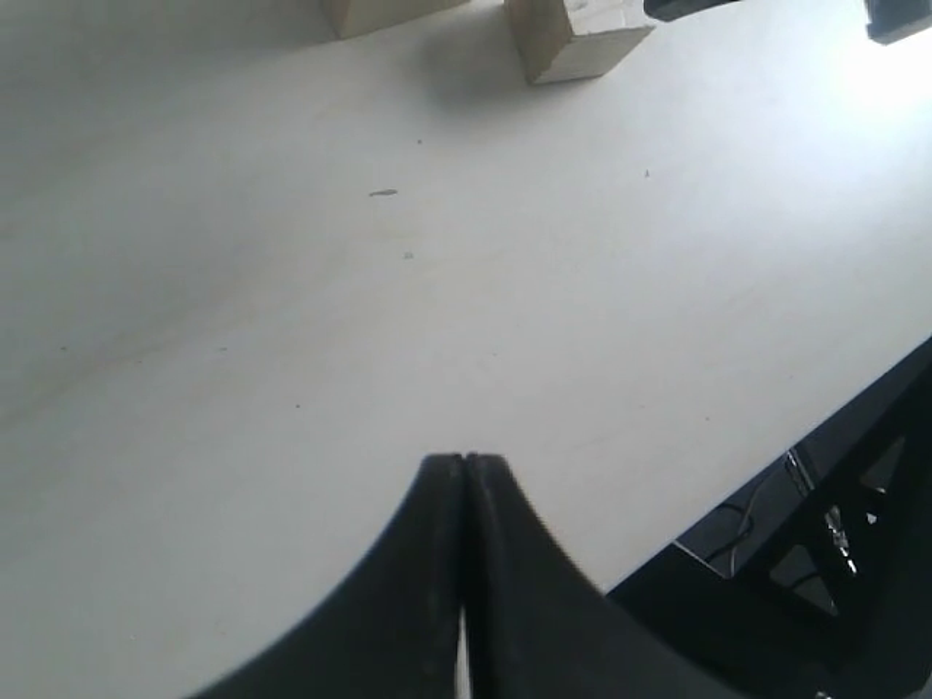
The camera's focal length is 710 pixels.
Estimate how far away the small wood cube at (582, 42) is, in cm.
35.5
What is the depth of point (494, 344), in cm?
34.3
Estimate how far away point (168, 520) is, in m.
0.283
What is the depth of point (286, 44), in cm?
33.7
